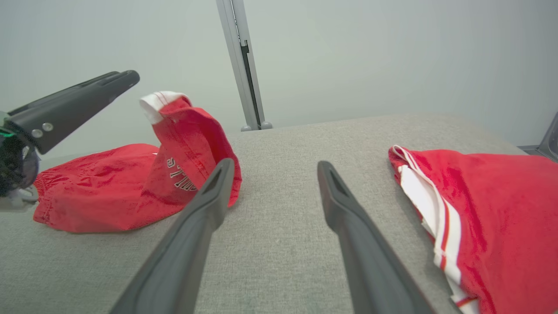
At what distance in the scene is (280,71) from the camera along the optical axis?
2.101 feet

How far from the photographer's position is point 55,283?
0.641 feet

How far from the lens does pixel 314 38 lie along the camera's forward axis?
0.59m

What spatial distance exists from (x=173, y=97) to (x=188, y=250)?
0.508 feet

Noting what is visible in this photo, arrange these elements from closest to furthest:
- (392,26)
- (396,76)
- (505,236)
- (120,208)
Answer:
1. (505,236)
2. (120,208)
3. (392,26)
4. (396,76)

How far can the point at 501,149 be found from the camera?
277mm

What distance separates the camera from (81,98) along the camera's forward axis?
0.423ft

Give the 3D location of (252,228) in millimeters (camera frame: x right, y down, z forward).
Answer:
(-25, 76, 217)

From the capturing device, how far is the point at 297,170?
0.29 meters

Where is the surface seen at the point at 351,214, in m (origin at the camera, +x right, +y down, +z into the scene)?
(0.026, 0.021, 0.074)

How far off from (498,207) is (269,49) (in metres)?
0.60

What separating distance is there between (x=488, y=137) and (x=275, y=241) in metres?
0.35

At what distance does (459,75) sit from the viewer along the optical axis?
611 mm

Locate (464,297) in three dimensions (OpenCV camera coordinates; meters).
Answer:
(0.128, 0.098, 0.136)

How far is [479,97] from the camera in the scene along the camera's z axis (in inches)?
25.06

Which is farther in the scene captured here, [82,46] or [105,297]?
[82,46]

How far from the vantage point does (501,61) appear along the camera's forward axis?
57.9cm

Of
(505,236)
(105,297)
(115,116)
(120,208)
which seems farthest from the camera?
(115,116)

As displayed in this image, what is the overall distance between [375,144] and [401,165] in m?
0.09

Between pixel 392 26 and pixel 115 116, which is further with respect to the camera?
pixel 115 116

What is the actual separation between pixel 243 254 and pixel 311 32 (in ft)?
1.94

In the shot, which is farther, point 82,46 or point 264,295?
point 82,46

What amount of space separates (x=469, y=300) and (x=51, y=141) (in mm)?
284
